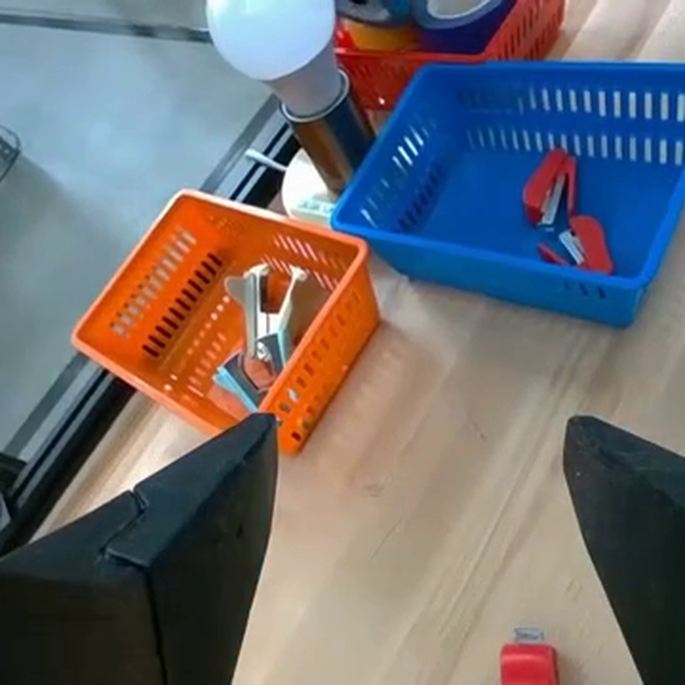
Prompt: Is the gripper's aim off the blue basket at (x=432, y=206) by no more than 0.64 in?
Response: nope

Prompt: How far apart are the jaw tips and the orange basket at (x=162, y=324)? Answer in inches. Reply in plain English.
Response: The orange basket at (x=162, y=324) is located 12.1 in from the end effector's fingertips.

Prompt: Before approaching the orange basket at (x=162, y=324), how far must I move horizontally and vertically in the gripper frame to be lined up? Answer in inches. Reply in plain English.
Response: The alignment correction needed for the orange basket at (x=162, y=324) in the tool frame is 5.4 in to the left and 2.4 in down.

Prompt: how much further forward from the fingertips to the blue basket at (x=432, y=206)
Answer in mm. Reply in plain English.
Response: The forward offset of the blue basket at (x=432, y=206) from the gripper's fingertips along the approach axis is 262 mm.

